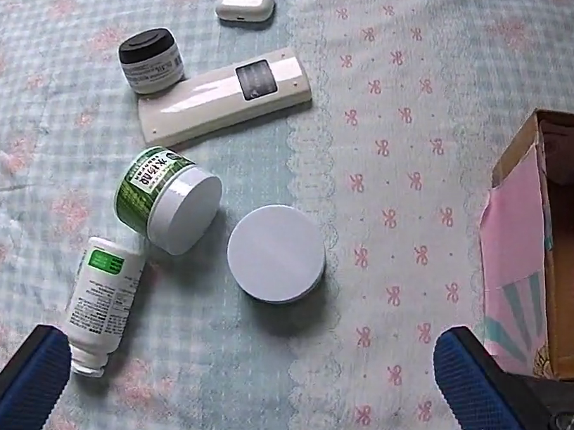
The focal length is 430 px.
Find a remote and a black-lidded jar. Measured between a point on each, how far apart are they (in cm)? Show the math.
Remote: pixel (227, 104), depth ≈ 36.7 cm
Black-lidded jar: pixel (148, 60), depth ≈ 35.9 cm
Gap across the image ≈ 8.1 cm
Depth gap = 36.7 - 35.9 = 0.8 cm
Straight-line distance = √(gap across the image² + depth gap²) = √(8.1² + 0.8²) = 8.1 cm
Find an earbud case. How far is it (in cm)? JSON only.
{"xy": [245, 3], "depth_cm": 39.8}
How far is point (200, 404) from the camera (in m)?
0.305
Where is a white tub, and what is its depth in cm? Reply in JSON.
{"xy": [276, 254], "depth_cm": 29.7}
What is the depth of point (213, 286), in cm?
33.6
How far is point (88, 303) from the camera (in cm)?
30.1
